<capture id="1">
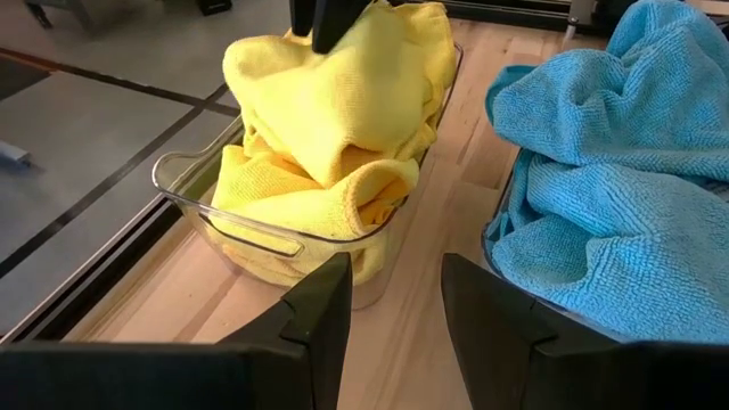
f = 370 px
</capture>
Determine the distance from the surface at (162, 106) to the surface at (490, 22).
about 80.3 inches
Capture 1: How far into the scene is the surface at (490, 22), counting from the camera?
about 24.0 inches
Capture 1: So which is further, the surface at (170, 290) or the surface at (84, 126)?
the surface at (84, 126)
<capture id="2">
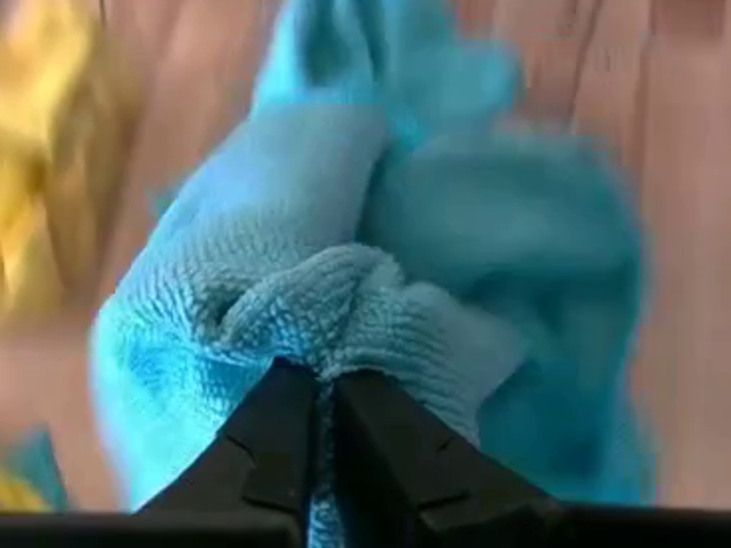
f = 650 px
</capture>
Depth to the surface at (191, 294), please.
about 4.3 inches
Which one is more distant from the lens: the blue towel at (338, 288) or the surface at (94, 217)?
the surface at (94, 217)
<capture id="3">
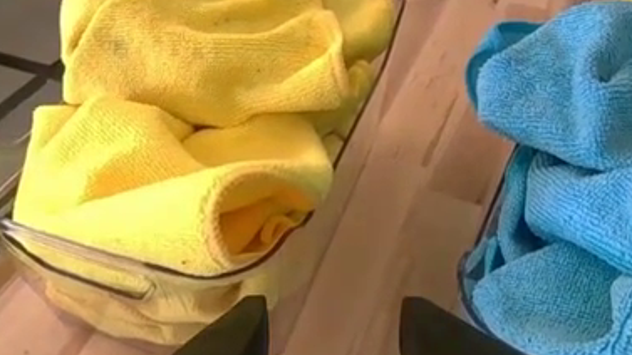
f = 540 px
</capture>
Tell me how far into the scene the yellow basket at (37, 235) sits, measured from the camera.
about 8.4 inches
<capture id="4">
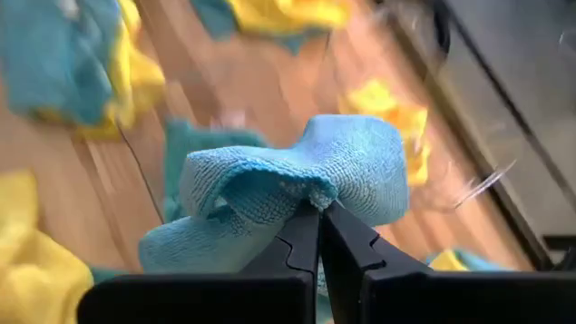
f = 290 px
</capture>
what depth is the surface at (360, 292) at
about 2.4 inches
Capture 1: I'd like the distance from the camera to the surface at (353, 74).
about 9.0 inches
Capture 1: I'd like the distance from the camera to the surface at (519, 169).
about 10.0 inches
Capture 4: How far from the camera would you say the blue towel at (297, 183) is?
about 4.1 inches
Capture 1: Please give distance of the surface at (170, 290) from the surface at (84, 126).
about 88.4 inches
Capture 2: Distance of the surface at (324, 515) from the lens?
about 3.8 inches
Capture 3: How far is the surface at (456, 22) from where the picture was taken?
about 21.4 inches
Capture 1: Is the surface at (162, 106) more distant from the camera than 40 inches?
yes
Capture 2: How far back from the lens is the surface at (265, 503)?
about 2.3 inches
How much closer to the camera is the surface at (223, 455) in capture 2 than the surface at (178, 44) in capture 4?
14.2 inches
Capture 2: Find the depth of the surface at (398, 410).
about 3.3 inches
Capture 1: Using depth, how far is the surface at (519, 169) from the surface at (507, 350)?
about 8.2 inches
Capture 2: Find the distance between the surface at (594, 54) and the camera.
about 16.9 inches
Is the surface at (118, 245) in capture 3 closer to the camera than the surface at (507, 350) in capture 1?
no
